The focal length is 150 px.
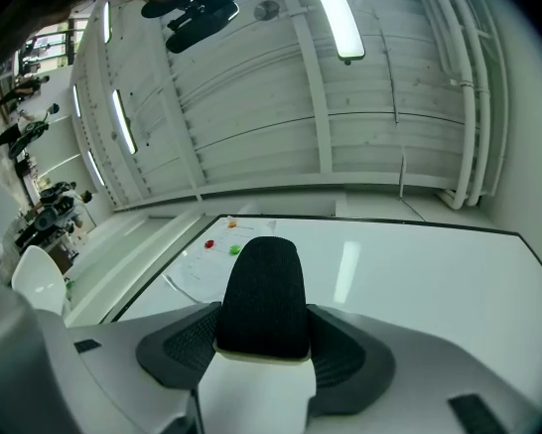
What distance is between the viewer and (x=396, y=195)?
1187 mm

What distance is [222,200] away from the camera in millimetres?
1832

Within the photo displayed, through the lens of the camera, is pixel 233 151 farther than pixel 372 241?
Yes

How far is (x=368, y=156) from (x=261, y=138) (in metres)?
1.100

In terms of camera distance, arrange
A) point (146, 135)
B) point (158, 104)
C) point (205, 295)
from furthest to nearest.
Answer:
point (146, 135) > point (158, 104) > point (205, 295)

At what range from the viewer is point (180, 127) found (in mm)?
1645

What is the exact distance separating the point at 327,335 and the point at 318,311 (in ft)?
0.061

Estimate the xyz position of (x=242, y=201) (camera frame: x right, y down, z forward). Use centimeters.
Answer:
(-31.9, -18.1, 166.3)

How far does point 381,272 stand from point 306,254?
0.157m

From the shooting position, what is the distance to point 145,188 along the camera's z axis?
108.58 inches

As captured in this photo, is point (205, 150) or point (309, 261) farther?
point (205, 150)

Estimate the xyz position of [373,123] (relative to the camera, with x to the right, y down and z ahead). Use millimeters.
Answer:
(924, -848, 1094)

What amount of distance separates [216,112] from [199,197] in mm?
1153

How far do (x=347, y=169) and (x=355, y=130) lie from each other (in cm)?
37.5

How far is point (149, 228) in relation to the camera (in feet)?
7.322

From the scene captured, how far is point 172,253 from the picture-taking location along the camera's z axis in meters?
1.407

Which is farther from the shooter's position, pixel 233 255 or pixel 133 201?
pixel 133 201

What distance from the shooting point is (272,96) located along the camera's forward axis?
1.272 meters

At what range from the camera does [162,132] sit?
1877 millimetres

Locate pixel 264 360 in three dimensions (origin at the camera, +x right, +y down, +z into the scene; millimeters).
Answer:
(-3, 90, 71)

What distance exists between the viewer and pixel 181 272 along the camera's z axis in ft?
1.088

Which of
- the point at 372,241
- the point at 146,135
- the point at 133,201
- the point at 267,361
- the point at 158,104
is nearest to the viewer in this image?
the point at 267,361

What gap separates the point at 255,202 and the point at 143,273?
145.8cm
